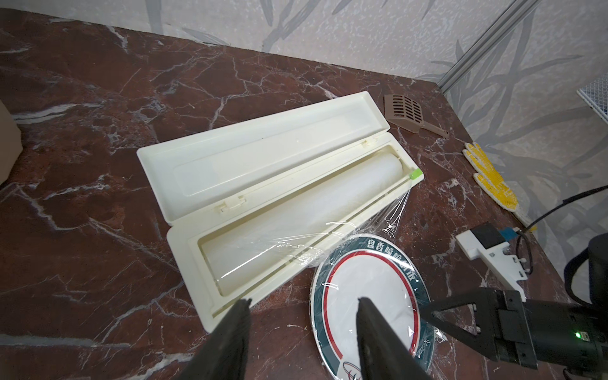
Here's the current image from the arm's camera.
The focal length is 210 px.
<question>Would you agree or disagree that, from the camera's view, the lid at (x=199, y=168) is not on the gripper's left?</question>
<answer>Disagree</answer>
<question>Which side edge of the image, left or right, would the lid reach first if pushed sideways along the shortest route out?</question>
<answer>Left</answer>
